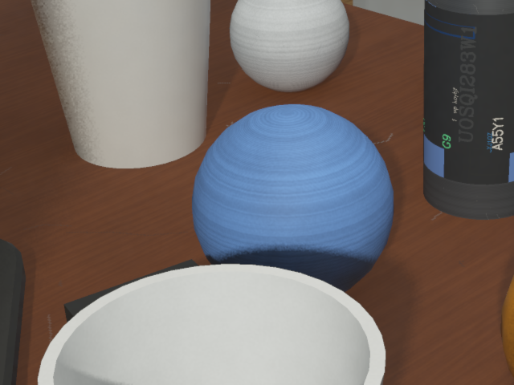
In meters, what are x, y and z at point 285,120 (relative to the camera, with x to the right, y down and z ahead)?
(0.009, -0.023, 0.349)

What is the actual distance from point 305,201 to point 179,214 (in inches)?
4.37

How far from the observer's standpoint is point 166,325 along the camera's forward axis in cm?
25.2

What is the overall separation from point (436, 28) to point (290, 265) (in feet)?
0.362

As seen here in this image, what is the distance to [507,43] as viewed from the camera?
1.264ft

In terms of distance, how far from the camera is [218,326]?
25.5 cm

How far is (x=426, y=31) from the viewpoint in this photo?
1.319 ft

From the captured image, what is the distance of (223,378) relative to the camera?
259 millimetres

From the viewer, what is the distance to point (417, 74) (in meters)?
0.546

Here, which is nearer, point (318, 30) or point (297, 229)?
point (297, 229)

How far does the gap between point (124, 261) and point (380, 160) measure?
108 mm

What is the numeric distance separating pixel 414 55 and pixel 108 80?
0.184 meters

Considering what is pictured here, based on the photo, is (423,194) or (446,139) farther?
(423,194)

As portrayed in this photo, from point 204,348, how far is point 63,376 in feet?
0.131

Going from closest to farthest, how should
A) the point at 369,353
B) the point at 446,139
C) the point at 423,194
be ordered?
the point at 369,353, the point at 446,139, the point at 423,194

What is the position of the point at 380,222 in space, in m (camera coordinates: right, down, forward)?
(0.039, 0.009, 0.350)

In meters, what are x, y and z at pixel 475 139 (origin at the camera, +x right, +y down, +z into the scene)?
(0.079, -0.019, 0.403)

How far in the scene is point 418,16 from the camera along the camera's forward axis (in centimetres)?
281.3

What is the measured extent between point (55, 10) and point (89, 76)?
3.0 cm

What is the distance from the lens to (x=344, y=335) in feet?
0.777

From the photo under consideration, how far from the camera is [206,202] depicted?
35.0cm

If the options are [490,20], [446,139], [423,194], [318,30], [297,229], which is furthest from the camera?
[318,30]

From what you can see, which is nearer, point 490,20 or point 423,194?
point 490,20
